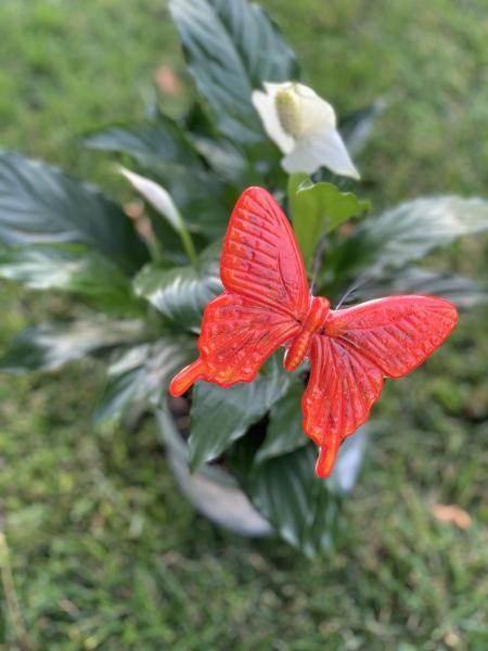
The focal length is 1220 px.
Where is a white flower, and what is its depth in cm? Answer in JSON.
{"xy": [303, 128], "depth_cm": 69.7}
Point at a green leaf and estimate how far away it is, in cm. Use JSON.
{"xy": [146, 142], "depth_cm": 88.2}
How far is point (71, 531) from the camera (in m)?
0.995
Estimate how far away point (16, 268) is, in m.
0.806
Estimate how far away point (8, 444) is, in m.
1.035
